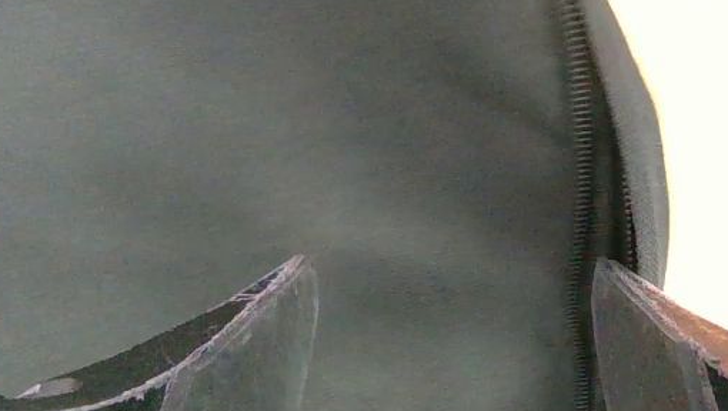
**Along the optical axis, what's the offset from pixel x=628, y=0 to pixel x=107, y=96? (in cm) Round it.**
-3 cm.

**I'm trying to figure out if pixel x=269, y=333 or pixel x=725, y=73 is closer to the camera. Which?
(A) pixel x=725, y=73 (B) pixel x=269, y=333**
B

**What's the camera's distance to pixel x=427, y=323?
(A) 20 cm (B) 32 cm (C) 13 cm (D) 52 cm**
A

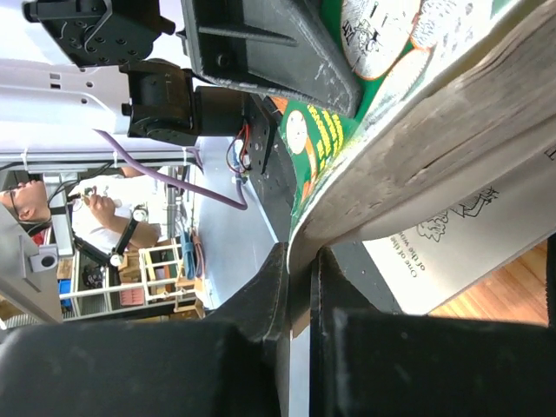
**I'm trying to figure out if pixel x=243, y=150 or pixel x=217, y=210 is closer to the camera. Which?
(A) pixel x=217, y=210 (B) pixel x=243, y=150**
B

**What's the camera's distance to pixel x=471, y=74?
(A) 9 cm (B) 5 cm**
A

